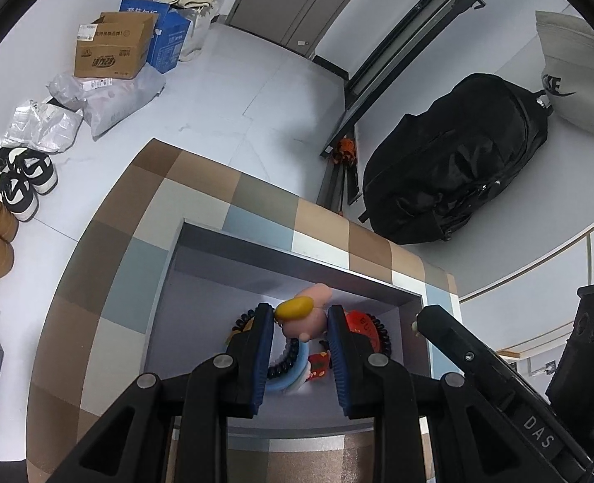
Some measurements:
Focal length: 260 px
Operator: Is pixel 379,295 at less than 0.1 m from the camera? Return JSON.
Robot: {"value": false}
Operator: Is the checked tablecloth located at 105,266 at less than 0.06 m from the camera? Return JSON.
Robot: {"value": false}
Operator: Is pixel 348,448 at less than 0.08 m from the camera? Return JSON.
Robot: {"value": false}
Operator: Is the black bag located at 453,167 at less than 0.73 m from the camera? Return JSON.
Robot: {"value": true}
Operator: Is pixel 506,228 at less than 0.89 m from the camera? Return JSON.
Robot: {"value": true}
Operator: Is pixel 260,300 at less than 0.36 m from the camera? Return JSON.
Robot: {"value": true}
